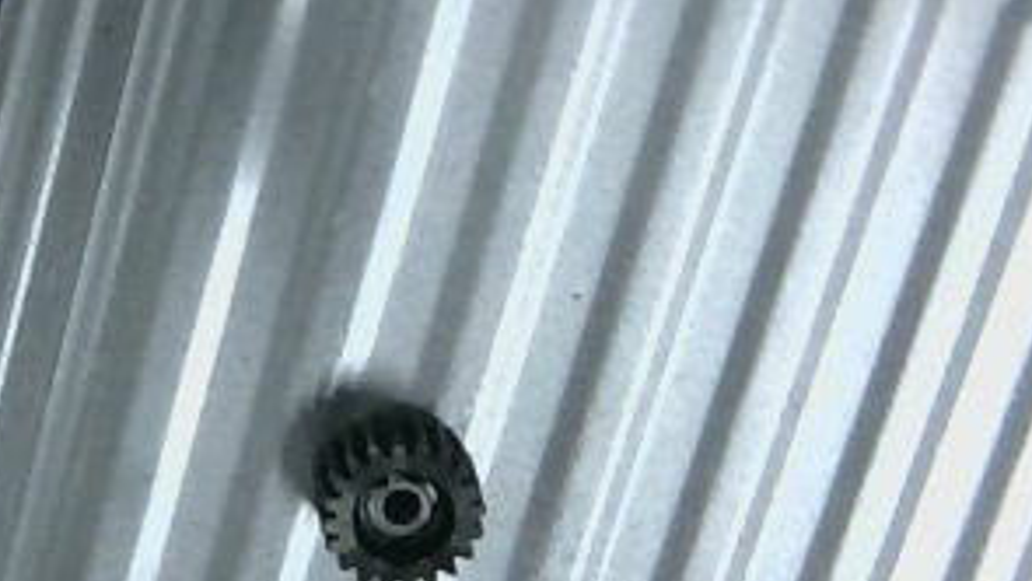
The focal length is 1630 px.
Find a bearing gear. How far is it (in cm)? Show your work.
Location: (400, 491)
Edges: (324, 526), (474, 476)
Span in pixels = sqrt((474 - 324)^2 + (526 - 476)^2) = 158 px
True span ≈ 2.0 cm
Distance = focal length * true span / span in pixels = 1630 * 2.0 / 158 = 20.6 cm
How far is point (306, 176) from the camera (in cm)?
19.9
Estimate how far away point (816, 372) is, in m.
0.210
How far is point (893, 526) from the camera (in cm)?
21.5
